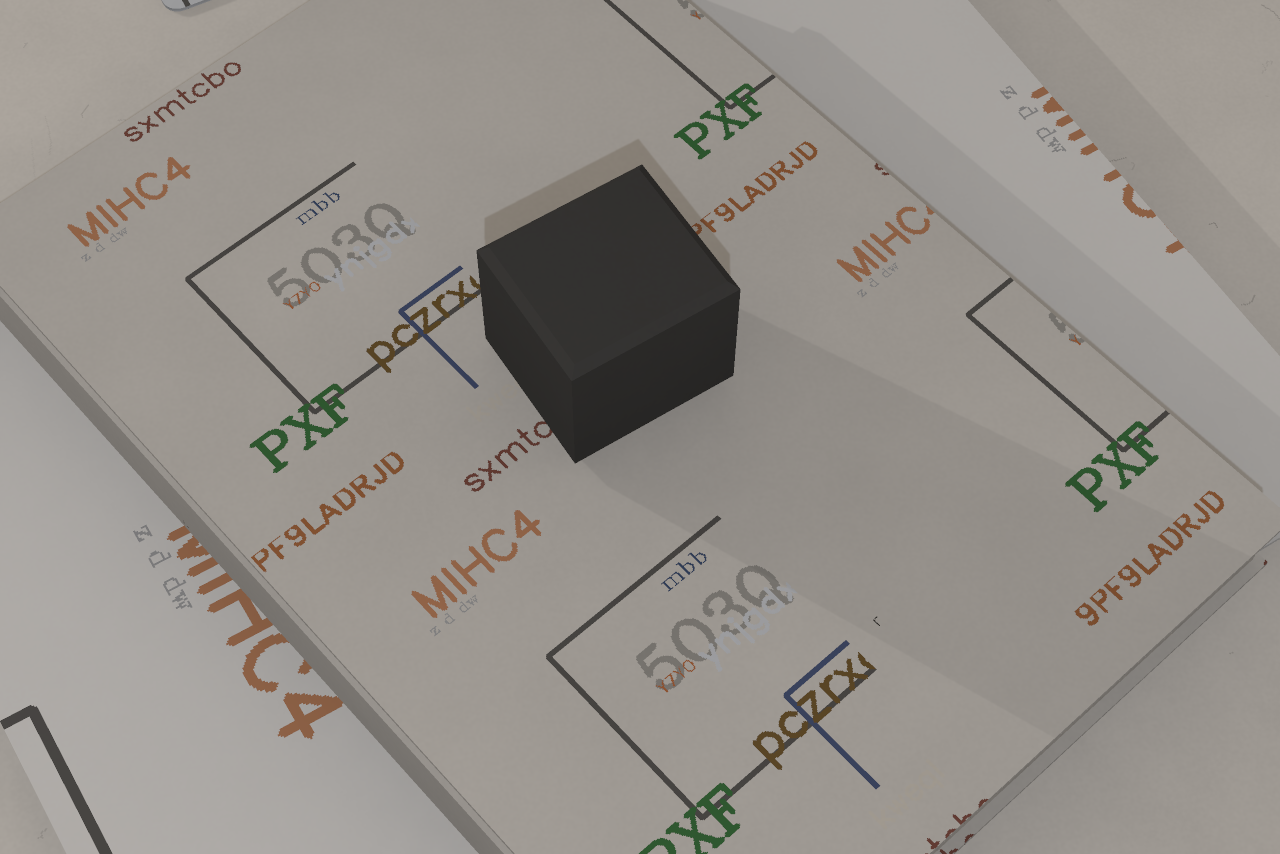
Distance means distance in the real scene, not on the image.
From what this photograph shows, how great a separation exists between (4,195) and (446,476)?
11.7cm

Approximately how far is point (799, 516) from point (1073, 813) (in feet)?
0.213

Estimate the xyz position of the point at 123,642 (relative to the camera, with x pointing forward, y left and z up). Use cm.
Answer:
(36.0, 8.3, -3.5)

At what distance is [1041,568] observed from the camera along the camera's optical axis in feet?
1.144

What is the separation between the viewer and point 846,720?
336 millimetres

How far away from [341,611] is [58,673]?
0.050 m

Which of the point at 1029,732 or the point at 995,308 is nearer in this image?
the point at 1029,732

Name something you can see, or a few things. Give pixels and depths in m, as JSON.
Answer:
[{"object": "block", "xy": [609, 312], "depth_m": 0.338}]

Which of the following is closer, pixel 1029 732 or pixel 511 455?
pixel 1029 732

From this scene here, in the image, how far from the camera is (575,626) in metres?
0.344

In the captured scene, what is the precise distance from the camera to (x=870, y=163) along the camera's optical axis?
1.269ft

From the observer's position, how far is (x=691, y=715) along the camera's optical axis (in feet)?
1.104

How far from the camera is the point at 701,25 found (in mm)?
402

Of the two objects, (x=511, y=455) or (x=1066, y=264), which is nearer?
(x=511, y=455)

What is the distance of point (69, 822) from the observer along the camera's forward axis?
345 mm

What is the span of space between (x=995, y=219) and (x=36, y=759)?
189 mm

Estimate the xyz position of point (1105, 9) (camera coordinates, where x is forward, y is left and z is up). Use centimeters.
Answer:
(43.8, -9.1, 8.2)

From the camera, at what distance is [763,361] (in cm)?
36.7
